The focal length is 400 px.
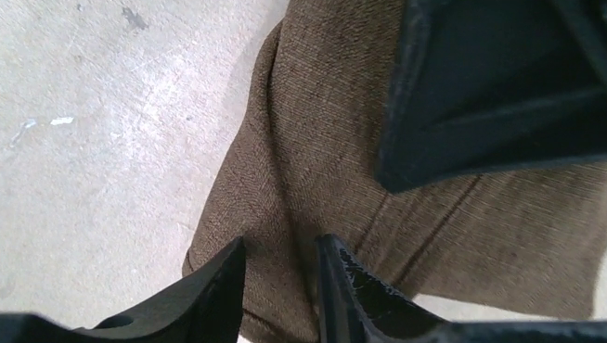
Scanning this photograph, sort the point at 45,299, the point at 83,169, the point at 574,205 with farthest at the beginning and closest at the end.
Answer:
the point at 45,299 → the point at 83,169 → the point at 574,205

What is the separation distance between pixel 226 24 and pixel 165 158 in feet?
0.196

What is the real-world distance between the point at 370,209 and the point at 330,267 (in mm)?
38

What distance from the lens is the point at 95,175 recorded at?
0.171 meters

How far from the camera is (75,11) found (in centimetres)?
15.2

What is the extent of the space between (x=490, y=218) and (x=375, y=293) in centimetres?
8.1

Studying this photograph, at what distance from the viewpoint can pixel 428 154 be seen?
0.127 m

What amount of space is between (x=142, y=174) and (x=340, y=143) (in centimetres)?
8.5

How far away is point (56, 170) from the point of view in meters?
0.171

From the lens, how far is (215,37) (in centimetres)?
15.1

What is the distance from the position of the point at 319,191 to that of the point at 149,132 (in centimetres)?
7.4

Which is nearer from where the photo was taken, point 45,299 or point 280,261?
point 280,261

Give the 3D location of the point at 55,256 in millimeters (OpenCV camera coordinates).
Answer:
(-115, 39, 183)

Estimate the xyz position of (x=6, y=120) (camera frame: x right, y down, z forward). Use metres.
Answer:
(-0.124, -0.021, 0.166)

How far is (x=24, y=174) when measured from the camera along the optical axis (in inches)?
6.79

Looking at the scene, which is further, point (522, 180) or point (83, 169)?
point (83, 169)

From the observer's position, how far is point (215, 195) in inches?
6.11

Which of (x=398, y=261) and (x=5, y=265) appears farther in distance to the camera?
(x=5, y=265)

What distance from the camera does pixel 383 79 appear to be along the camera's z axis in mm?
141

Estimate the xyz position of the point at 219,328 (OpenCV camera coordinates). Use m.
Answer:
(-0.021, 0.039, 0.099)

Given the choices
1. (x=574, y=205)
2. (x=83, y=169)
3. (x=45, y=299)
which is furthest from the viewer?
(x=45, y=299)

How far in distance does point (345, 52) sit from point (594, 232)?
0.114m

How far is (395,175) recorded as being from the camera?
0.459ft
